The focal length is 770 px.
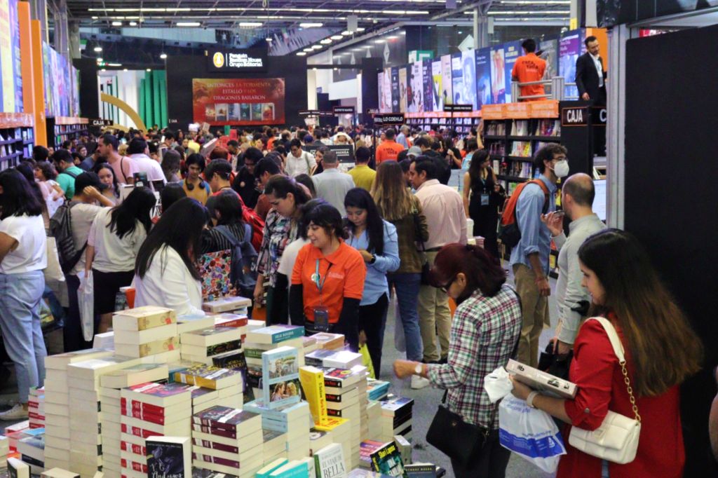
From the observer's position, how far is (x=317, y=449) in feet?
8.46

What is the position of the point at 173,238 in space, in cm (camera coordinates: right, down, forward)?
(-87, 0, 357)

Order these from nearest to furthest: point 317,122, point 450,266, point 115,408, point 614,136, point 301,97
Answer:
point 115,408 < point 450,266 < point 614,136 < point 317,122 < point 301,97

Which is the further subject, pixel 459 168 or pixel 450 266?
pixel 459 168

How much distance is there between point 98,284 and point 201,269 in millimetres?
943

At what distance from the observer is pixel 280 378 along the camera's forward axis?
2.52 m

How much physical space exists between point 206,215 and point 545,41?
14.9 m

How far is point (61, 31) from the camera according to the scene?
2422cm

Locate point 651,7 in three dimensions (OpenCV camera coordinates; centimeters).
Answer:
(127, -101, 333)

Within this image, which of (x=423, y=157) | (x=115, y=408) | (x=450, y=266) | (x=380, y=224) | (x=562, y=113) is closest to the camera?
(x=115, y=408)

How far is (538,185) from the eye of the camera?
16.9ft

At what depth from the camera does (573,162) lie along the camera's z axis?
8.37m

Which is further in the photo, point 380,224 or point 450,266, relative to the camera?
point 380,224

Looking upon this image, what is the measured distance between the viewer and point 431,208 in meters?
5.59

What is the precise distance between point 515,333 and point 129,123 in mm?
39058

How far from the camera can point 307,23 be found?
2994cm

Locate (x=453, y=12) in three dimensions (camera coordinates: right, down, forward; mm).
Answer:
(3267, -7834, 26516)

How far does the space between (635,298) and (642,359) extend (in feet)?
0.62

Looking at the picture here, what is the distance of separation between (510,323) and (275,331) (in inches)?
34.6

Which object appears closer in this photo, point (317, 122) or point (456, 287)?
point (456, 287)

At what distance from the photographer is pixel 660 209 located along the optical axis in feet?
10.9

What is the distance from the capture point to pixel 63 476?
2.41 metres

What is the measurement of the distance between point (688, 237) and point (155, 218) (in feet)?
13.4
